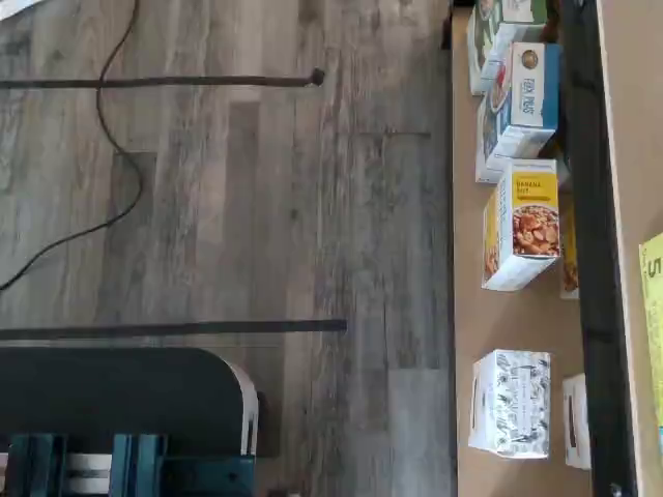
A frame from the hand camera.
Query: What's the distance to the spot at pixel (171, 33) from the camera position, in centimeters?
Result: 121 centimeters
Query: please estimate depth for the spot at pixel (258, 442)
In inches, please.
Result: 40 inches
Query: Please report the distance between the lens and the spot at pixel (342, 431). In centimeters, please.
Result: 101 centimeters
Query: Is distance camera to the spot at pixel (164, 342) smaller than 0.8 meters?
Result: nope
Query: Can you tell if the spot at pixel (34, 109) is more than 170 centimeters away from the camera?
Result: nope
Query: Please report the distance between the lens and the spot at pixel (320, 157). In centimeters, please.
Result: 113 centimeters
